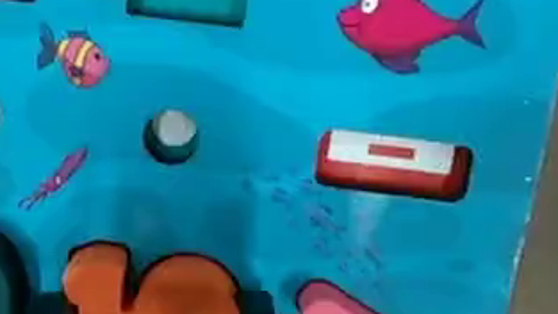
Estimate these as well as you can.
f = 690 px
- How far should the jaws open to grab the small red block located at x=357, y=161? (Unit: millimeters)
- 13 mm
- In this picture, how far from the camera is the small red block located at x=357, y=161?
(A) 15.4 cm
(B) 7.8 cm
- (A) 15.4 cm
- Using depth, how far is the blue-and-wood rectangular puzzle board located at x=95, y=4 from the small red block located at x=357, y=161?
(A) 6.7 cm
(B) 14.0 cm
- (A) 6.7 cm
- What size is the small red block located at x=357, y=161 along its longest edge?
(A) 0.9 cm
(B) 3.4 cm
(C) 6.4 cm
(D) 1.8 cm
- (B) 3.4 cm
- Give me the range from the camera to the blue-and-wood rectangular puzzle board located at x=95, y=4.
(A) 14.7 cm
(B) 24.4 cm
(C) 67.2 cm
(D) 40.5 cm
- (A) 14.7 cm
